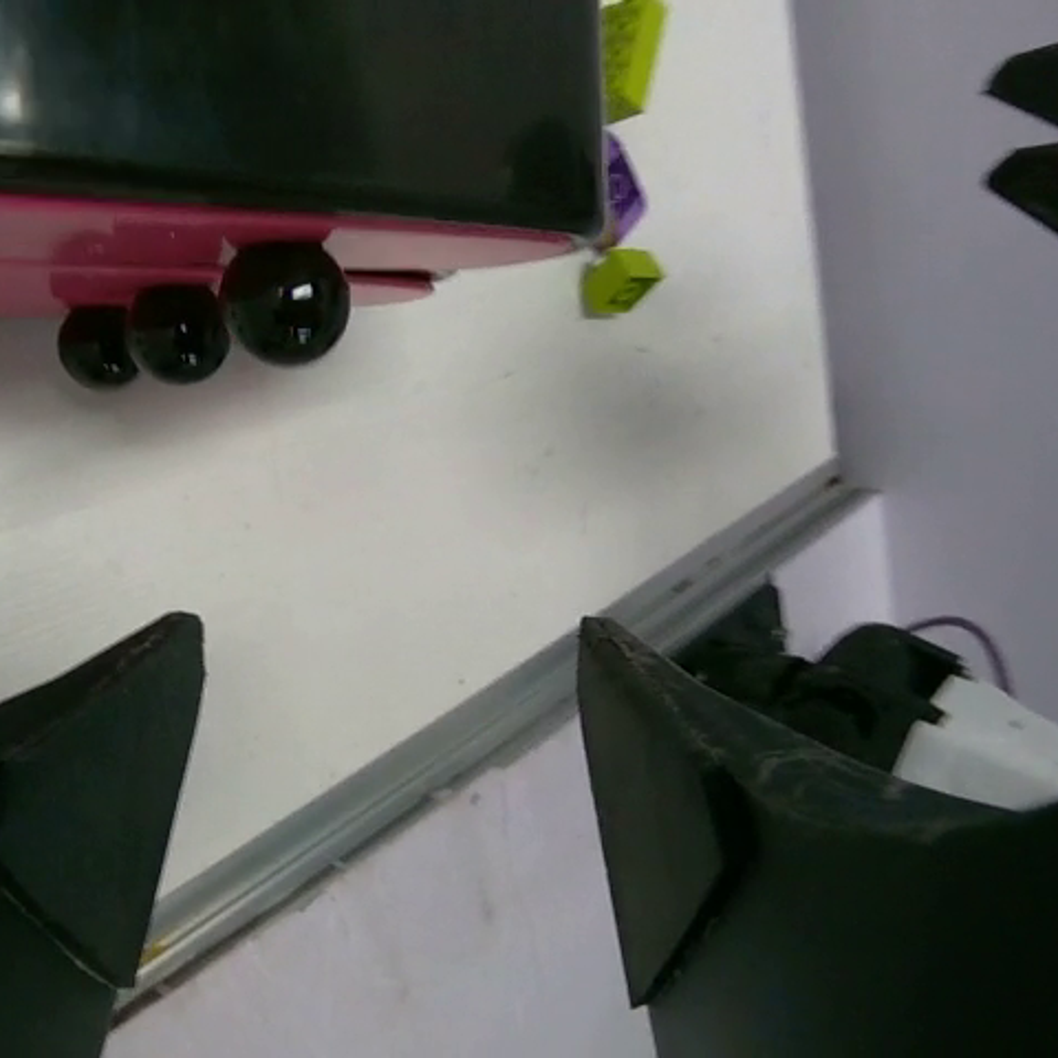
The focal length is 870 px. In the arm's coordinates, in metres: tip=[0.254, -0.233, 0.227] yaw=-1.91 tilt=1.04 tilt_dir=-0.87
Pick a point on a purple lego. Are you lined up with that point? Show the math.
Purple lego: at (627, 197)
Going straight down, the gripper lands at: (21, 559)
Offset right in the picture: about 0.313 m
Offset up in the picture: about 0.189 m
Picture right, in the arm's axes = (cos(yaw), sin(yaw)) = (cos(-1.91), sin(-1.91)) = (-0.333, -0.943)
Picture up, in the arm's axes = (-sin(yaw), cos(yaw)) = (0.943, -0.333)
Move = offset right * picture right + offset up * picture up = 0.313 * (-0.333, -0.943) + 0.189 * (0.943, -0.333) = (0.074, -0.358) m
Goal = tip + move = (0.254, -0.233) + (0.074, -0.358) = (0.328, -0.591) m
Length of the move = sqrt(0.074^2 + (-0.358)^2) = 0.366 m
Lined up (within 0.02 m)? 0.366 >= 0.02, so no
